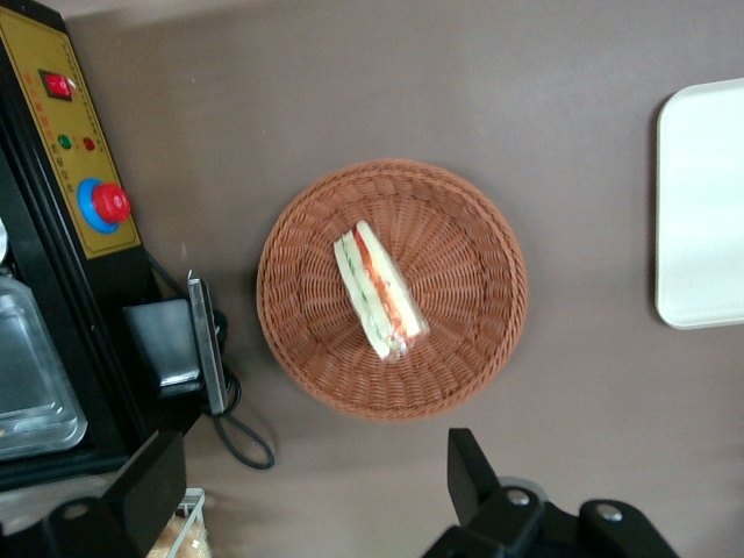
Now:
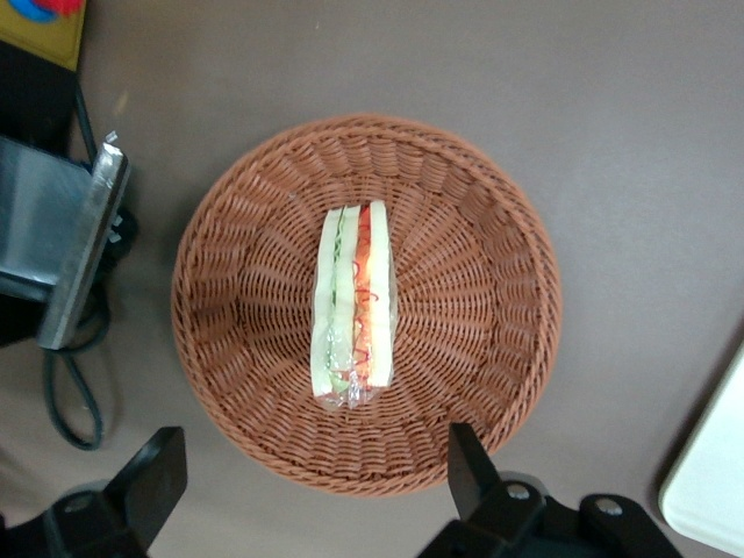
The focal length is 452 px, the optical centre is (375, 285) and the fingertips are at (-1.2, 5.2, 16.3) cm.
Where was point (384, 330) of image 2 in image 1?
[402, 300]
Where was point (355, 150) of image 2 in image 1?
[329, 199]
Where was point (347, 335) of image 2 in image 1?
[382, 314]
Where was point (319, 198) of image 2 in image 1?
[323, 238]
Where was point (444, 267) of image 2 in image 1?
[425, 238]
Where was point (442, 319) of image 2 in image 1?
[441, 271]
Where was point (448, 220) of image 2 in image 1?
[411, 206]
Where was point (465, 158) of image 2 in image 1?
[397, 169]
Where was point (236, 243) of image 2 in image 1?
[289, 293]
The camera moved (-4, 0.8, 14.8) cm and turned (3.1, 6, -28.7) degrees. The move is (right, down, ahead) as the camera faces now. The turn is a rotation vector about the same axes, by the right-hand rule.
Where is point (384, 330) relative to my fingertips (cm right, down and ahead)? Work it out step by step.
In image 1: (402, 300)
Lens distortion: small
Corrected for the turn = (402, 300) rotated by (-3.1, -6, 28.7) degrees = (340, 323)
Shift in x = 340 - 384 = -44 px
Pixels from centre = 340 - 375 = -35 px
Depth = (focal length * move right - pixels from centre * move ahead) / shift = (452 * (-4) - (-35) * 14.8) / (-44) = (-1808 - (-518)) / (-44) = -1290 / (-44) = 29.3 cm
Right of the camera = (x - centre x) * depth / focal length = (384 - 375) * 29.3 / 452 = 0.6 cm
Down from the camera = (y - centre y) * depth / focal length = (330 - 285) * 29.3 / 452 = 2.9 cm
From the fingertips = (right, down, depth) - fingertips = (0.6, 2.9, 29.3) - (-1.2, 5.2, 16.3) = (1.8, -2.3, 13.0) cm
Between the fingers? no
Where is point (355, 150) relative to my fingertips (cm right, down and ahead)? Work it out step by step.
In image 1: (329, 199)
Lens distortion: small
Corrected for the turn = (329, 199) rotated by (-3.1, -6, 28.7) degrees = (325, 199)
Shift in y = 199 - 150 = 49 px
Pixels from centre = 199 - 285 = -86 px
Depth = (focal length * move down - pixels from centre * move ahead) / shift = (452 * 0.8 - (-86) * 14.8) / 49 = (361.6 - (-1272.8)) / 49 = 1634.4 / 49 = 33.4 cm
Right of the camera = (x - centre x) * depth / focal length = (355 - 375) * 33.4 / 452 = -1.5 cm
Down from the camera = (y - centre y) * depth / focal length = (150 - 285) * 33.4 / 452 = -10.0 cm
From the fingertips = (right, down, depth) - fingertips = (-1.5, -10.0, 33.4) - (-1.2, 5.2, 16.3) = (-0.3, -15.2, 17.1) cm
Between the fingers? no
